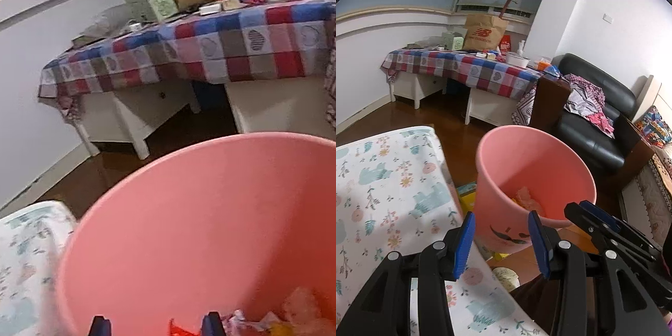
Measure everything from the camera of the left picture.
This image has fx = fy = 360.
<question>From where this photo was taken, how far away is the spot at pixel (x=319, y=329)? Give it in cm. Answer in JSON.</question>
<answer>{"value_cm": 28.9}</answer>
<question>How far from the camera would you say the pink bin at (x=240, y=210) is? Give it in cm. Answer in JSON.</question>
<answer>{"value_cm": 32.6}</answer>
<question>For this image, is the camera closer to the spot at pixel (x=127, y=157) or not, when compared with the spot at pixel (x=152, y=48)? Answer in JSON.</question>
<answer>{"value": false}</answer>
